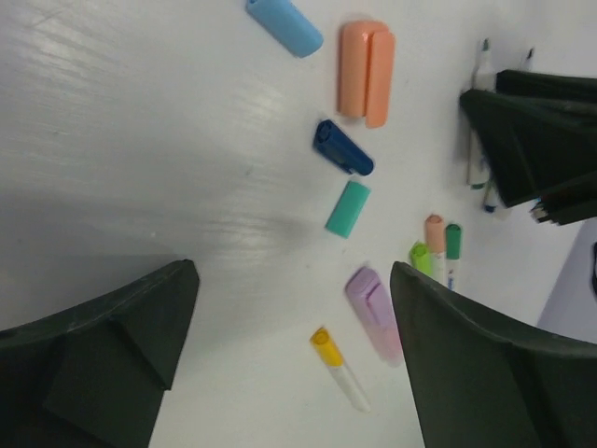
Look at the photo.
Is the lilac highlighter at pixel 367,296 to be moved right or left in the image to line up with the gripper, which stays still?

left

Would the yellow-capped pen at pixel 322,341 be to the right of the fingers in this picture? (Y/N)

Y

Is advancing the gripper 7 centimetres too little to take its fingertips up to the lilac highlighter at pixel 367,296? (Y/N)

N

